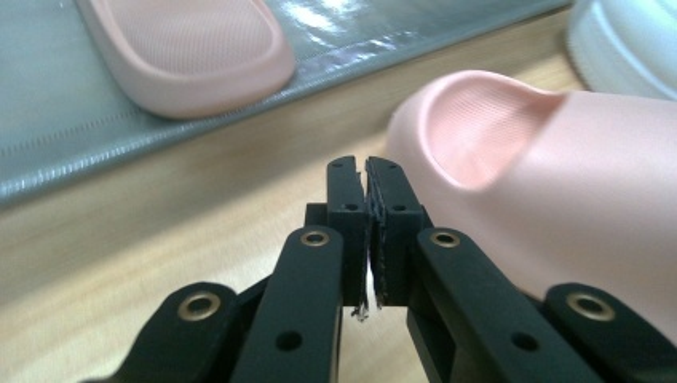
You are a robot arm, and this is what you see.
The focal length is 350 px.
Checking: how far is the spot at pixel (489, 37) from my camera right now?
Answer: Around 26.3cm
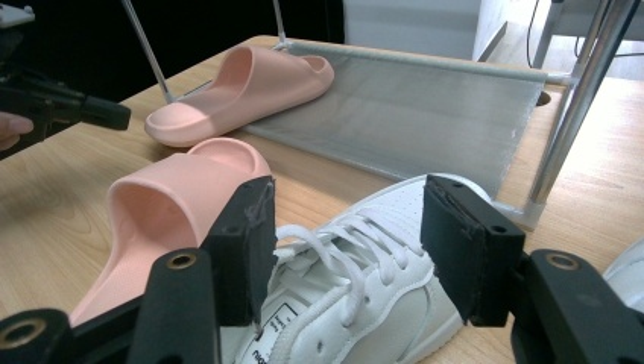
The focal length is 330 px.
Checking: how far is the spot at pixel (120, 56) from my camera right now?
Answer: Around 105.8cm
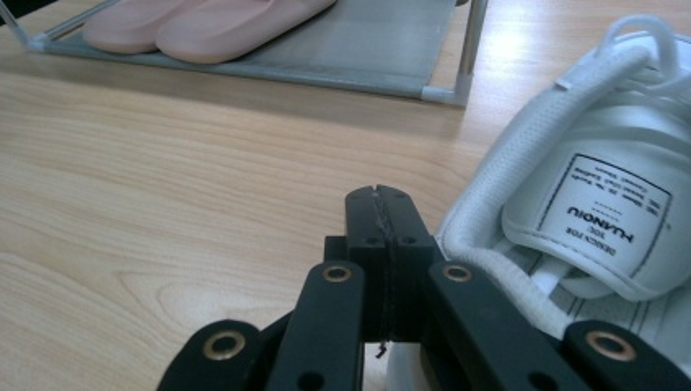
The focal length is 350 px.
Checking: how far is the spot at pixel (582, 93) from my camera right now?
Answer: Around 14.1cm
